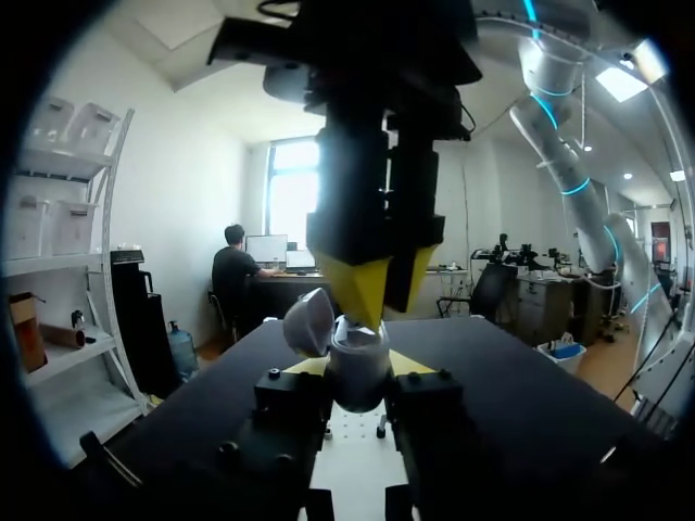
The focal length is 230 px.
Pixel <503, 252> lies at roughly 172 centimetres from the camera.
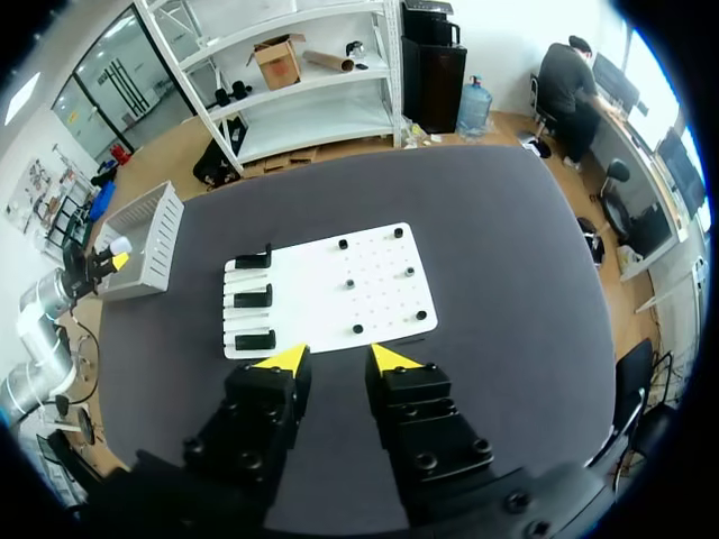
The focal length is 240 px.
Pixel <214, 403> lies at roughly 27 centimetres from the camera.
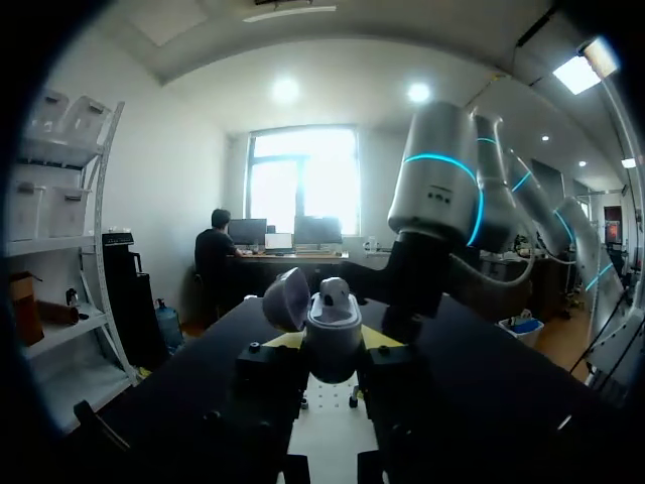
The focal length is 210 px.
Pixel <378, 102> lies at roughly 210 centimetres from the camera.
